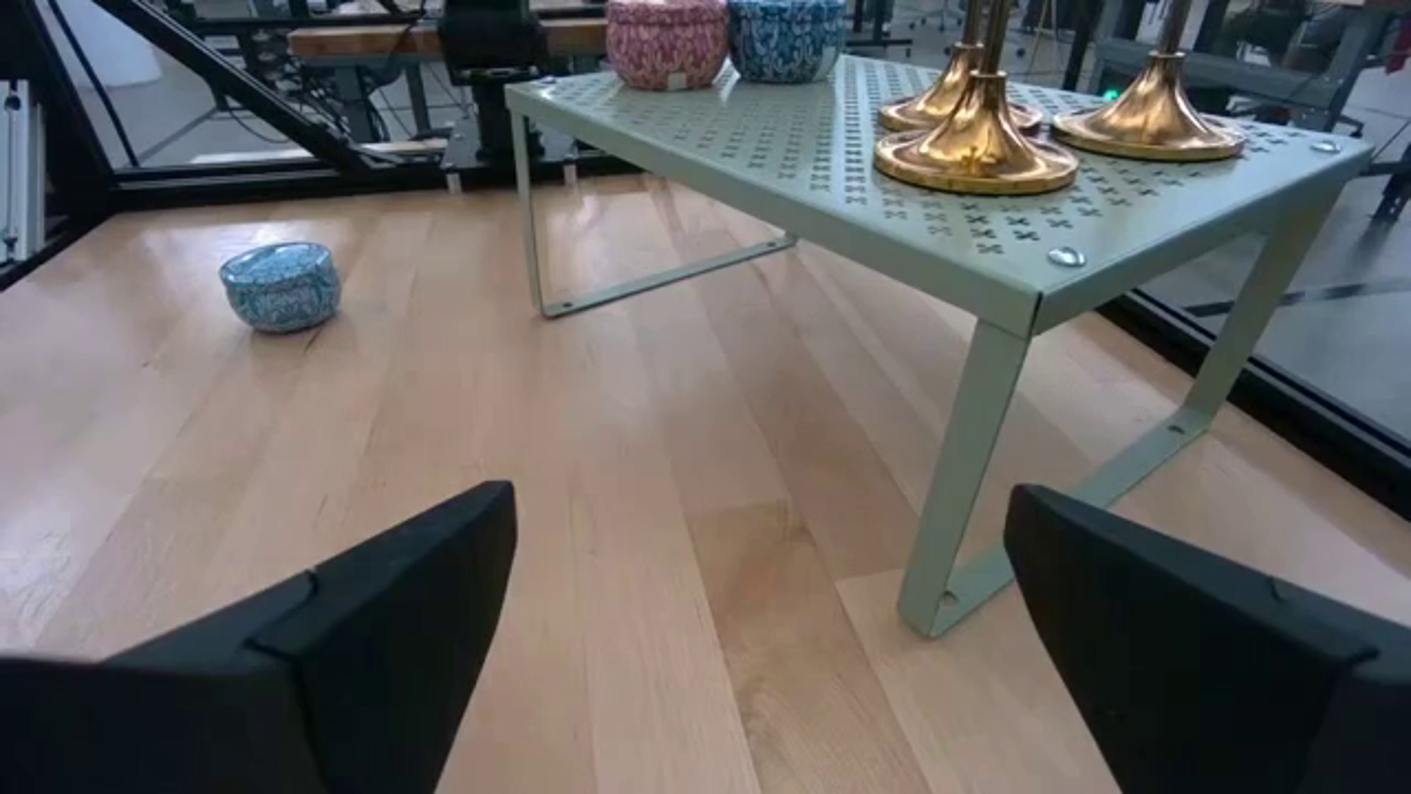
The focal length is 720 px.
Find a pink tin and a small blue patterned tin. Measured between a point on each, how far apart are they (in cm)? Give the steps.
Pink tin: pixel (669, 45), depth ≈ 35.0 cm
Small blue patterned tin: pixel (281, 276), depth ≈ 41.6 cm
Offset in the image plane ≈ 25.2 cm
Depth offset = 41.6 − 35.0 = 6.6 cm
Total distance = √(offset in the image plane² + depth offset²) = √(25.2² + 6.6²) = 26.0 cm
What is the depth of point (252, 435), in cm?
34.9
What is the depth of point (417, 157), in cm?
69.1
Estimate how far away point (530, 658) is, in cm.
24.1
